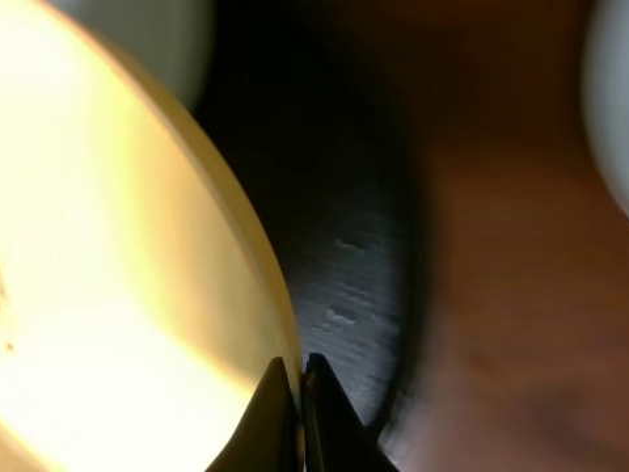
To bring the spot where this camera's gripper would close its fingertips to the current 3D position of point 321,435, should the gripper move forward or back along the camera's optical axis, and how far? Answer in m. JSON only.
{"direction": "back", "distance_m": 0.033}

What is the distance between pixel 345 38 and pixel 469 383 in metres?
0.17

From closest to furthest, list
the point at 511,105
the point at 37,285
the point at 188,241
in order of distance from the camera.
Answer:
the point at 188,241 < the point at 37,285 < the point at 511,105

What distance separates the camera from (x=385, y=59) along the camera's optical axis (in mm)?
197

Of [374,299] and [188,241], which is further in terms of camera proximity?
[374,299]

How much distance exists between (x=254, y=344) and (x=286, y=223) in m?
0.11

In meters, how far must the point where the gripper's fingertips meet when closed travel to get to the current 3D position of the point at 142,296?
0.05

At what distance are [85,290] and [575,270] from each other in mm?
200

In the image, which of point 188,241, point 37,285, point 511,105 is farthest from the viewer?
point 511,105

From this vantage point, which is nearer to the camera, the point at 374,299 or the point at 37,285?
the point at 37,285

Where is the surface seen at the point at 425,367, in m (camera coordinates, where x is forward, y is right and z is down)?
(0.210, 0.053, 0.064)

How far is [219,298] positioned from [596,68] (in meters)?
0.18

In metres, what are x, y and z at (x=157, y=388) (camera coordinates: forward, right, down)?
(0.123, -0.047, 0.045)

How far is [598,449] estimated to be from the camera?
0.665 feet

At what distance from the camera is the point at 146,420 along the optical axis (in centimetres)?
12.6

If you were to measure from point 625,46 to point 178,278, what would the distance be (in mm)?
199

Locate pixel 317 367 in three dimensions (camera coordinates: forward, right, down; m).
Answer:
(0.085, 0.001, 0.026)

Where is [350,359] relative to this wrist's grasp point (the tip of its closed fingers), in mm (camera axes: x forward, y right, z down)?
(118, 24, 27)

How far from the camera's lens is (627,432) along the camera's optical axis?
0.657 feet

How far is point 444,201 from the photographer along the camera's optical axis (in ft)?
0.66

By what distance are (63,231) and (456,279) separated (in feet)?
0.54

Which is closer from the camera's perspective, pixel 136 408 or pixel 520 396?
pixel 136 408

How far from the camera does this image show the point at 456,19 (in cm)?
19.2

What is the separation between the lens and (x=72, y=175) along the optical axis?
0.12 metres

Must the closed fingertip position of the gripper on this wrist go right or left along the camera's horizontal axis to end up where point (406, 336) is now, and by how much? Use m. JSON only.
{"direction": "right", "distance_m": 0.051}

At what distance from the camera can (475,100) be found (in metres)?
0.20

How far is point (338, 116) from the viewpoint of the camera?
202 millimetres
